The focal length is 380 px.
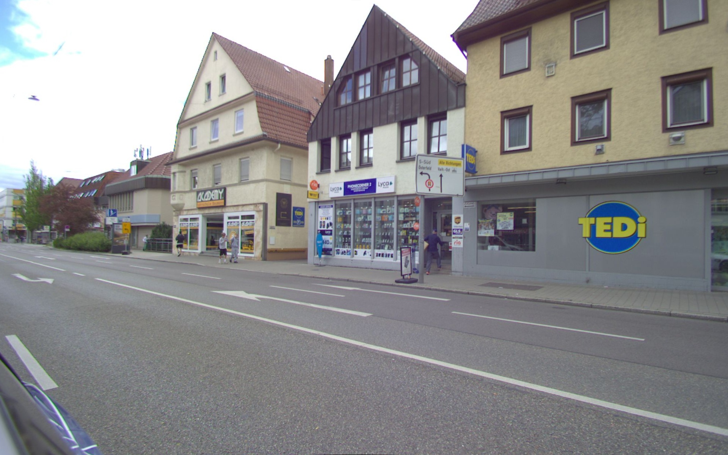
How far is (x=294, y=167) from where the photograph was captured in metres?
24.1

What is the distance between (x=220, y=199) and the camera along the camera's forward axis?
25478 millimetres

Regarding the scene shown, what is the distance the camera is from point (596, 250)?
11.3m

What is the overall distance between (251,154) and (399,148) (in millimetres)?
11022

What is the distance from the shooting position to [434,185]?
12.0 metres

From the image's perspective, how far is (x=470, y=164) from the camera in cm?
1351

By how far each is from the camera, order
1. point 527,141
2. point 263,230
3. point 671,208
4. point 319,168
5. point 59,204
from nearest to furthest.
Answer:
point 671,208 < point 527,141 < point 319,168 < point 263,230 < point 59,204

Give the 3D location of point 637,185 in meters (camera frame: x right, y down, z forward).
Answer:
(7.81, -1.09, 10.60)

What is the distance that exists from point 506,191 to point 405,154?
4.96 meters

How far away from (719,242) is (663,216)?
1.32 meters

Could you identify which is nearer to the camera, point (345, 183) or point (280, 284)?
point (280, 284)

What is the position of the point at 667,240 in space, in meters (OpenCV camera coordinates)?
(8.35, 0.37, 10.21)

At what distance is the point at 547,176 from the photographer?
11447 millimetres

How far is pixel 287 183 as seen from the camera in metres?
23.6

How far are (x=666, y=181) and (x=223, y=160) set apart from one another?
2363 cm

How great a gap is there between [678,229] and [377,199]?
1038 centimetres

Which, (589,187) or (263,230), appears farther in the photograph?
(263,230)

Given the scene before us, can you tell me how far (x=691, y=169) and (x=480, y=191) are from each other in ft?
18.7

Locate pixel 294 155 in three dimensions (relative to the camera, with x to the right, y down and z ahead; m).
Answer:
(-4.04, -4.36, 24.05)

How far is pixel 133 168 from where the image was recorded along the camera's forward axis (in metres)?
48.3

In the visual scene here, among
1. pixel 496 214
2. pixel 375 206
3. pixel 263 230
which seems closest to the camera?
pixel 496 214

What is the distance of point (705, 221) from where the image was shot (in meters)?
9.71

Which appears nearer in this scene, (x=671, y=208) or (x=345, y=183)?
(x=671, y=208)
